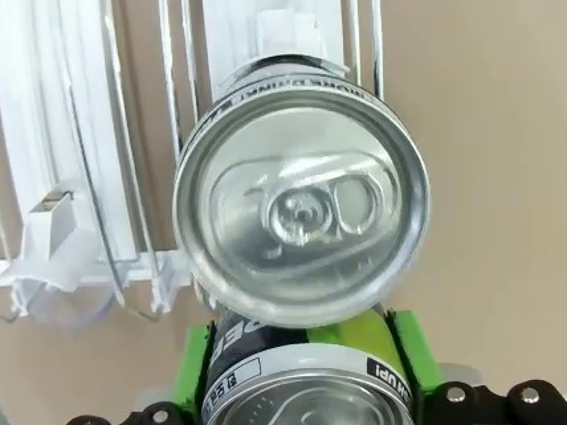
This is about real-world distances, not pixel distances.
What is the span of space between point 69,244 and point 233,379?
150 millimetres

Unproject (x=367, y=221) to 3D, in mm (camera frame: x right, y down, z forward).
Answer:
(18, 2, 99)

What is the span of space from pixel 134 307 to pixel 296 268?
19.9 cm

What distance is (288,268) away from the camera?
0.102 meters

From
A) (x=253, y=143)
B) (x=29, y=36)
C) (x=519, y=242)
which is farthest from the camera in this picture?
(x=519, y=242)

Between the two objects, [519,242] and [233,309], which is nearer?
[233,309]

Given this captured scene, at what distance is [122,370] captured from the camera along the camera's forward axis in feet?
0.952

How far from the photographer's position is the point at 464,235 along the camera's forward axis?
264 mm

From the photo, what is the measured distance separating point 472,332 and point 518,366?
0.056 meters

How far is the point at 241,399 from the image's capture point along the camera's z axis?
10.0cm

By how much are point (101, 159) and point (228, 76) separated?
3.10 inches

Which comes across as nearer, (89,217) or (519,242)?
(89,217)

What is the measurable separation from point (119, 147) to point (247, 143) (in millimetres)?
160

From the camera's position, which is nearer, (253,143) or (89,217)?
(253,143)

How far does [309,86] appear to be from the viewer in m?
0.091

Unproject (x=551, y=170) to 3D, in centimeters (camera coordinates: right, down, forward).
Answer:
(15.8, -2.5, 25.1)

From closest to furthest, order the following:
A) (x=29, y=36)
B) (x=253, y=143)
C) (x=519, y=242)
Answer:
(x=253, y=143)
(x=29, y=36)
(x=519, y=242)

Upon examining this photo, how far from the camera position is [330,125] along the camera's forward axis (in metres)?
0.093

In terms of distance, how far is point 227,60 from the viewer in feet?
0.725

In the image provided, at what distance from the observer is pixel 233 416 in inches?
3.99

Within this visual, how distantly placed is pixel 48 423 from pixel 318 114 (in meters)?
0.336

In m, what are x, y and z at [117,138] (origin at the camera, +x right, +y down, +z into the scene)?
(-0.085, -0.038, 0.232)

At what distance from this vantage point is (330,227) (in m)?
0.099
